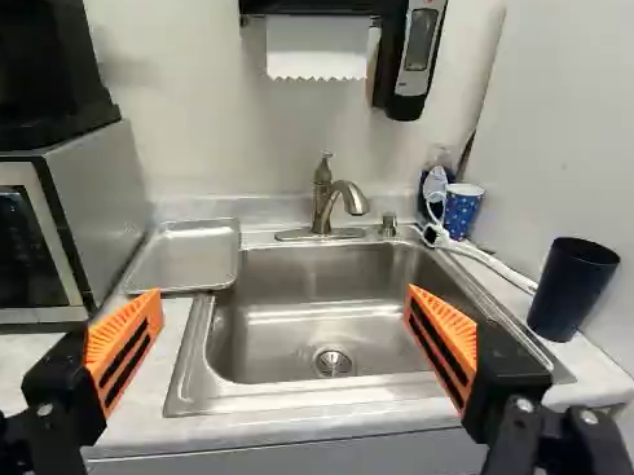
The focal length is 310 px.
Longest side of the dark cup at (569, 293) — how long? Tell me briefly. Somewhere around 18.0 cm.
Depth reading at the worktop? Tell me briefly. Maybe 43.0 cm.
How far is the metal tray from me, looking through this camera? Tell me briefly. About 78.2 cm.
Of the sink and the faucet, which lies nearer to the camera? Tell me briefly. It looks like the sink is nearer.
